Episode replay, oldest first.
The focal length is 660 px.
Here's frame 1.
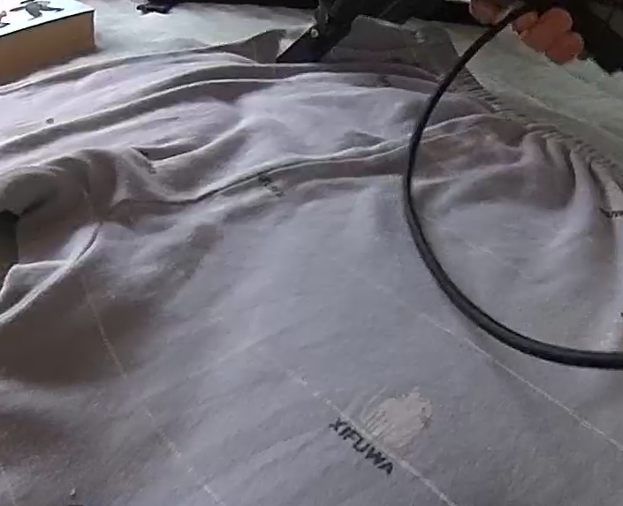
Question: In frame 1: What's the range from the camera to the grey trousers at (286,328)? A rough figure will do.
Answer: I'd say 19 centimetres.

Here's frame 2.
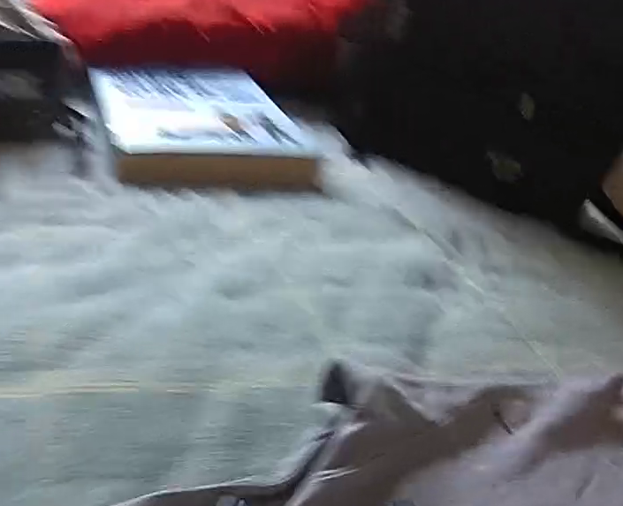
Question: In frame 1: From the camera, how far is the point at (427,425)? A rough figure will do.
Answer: It's roughly 16 centimetres from the lens.

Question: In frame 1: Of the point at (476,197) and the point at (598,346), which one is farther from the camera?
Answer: The point at (476,197) is deeper.

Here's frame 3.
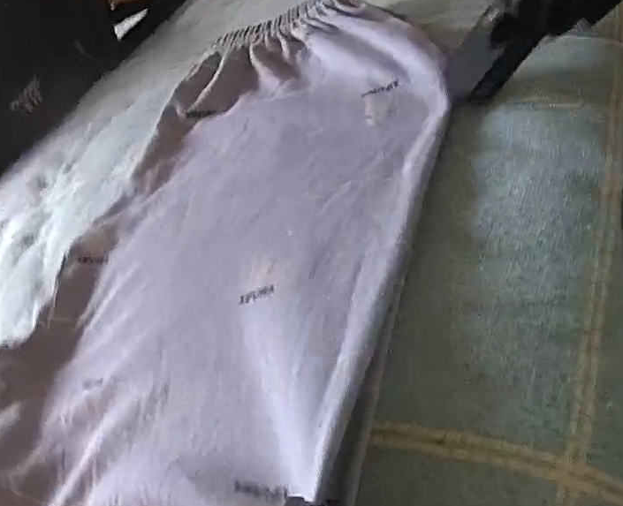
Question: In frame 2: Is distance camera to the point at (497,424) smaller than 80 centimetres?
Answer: yes

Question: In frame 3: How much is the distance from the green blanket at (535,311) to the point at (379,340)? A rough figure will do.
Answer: I get 5 centimetres.

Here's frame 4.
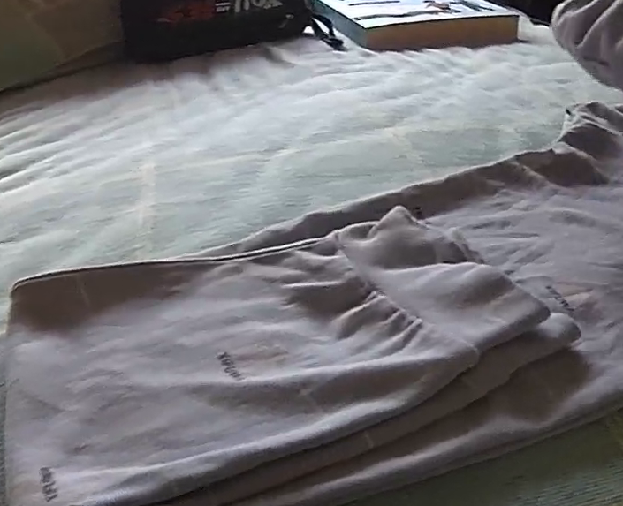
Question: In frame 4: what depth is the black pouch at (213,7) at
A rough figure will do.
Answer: Estimated at 69 centimetres.

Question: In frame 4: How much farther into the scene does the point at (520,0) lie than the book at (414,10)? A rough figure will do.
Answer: Roughly 13 centimetres farther from the camera.

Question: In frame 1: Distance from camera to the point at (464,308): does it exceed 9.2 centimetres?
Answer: yes

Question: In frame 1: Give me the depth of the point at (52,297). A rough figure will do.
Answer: Close to 18 centimetres.

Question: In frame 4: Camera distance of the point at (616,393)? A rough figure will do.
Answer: Close to 22 centimetres.

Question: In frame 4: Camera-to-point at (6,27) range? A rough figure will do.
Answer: Roughly 64 centimetres from the viewpoint.

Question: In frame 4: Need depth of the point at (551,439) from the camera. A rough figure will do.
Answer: It's 21 centimetres away.

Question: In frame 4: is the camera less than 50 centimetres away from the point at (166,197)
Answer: yes

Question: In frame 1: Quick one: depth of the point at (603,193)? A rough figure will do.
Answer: 28 centimetres from the camera.

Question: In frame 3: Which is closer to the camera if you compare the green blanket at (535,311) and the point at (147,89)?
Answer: Should be the green blanket at (535,311).

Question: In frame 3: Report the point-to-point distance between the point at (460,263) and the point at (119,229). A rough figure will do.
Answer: Straight line: 20 centimetres.

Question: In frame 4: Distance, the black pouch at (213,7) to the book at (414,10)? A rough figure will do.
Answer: ~22 centimetres

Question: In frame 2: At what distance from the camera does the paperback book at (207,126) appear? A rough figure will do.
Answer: 59 centimetres from the camera.

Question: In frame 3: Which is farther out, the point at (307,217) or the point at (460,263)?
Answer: The point at (307,217) is the more distant one.

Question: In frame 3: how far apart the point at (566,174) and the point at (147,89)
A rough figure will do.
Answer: They're about 41 centimetres apart.

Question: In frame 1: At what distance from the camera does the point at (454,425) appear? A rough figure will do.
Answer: Estimated at 16 centimetres.

